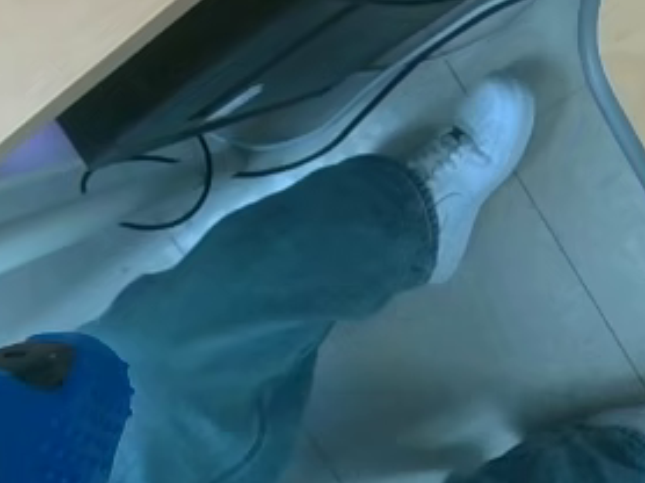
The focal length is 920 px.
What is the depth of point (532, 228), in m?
1.158
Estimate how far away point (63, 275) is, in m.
1.314
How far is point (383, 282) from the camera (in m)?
1.000
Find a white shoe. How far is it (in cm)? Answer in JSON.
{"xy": [467, 163], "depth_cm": 106.0}
